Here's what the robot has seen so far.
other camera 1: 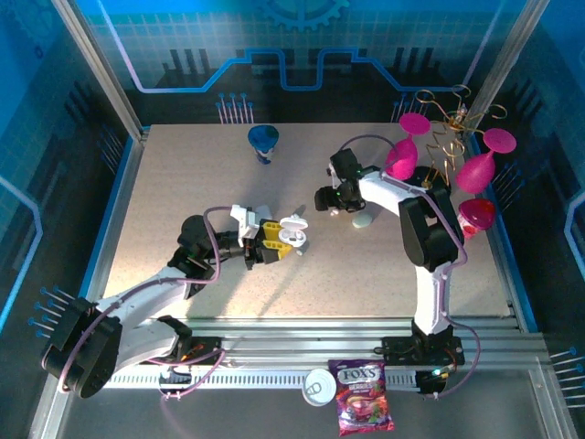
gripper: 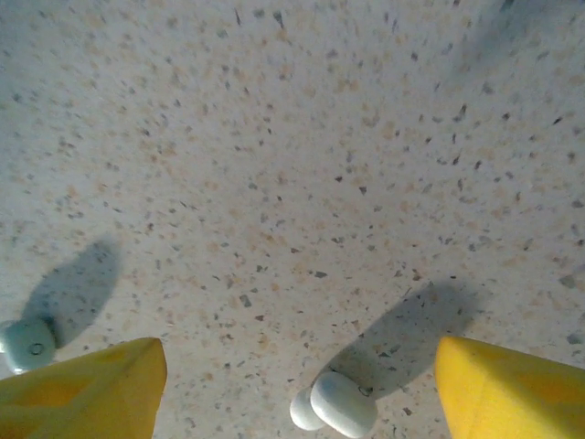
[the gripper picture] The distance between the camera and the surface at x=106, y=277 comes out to 136 mm.
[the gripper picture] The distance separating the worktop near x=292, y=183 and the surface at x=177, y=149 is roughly 44 mm.
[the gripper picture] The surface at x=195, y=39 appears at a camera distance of 125 mm.
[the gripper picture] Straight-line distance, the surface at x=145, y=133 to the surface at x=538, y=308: 143 mm.
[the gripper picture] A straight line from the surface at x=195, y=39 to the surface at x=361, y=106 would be 63 mm long.
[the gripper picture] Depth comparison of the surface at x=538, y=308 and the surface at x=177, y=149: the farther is the surface at x=177, y=149.
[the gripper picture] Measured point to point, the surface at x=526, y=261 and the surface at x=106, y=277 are 146 mm apart.
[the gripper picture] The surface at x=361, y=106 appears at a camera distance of 115 mm.
